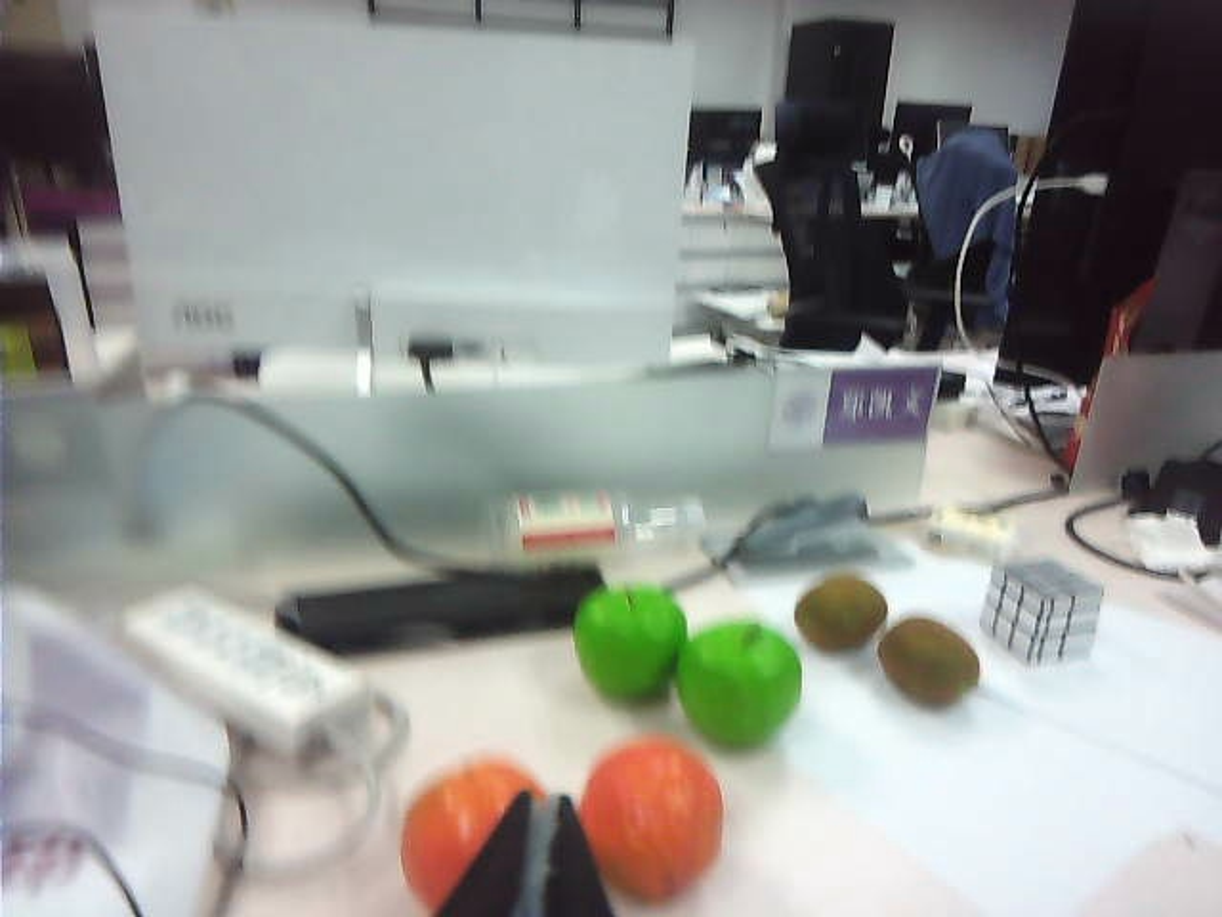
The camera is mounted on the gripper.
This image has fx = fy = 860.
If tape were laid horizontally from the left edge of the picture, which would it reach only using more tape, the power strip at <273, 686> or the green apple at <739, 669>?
the green apple
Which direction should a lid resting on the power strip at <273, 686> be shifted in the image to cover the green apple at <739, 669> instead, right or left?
right
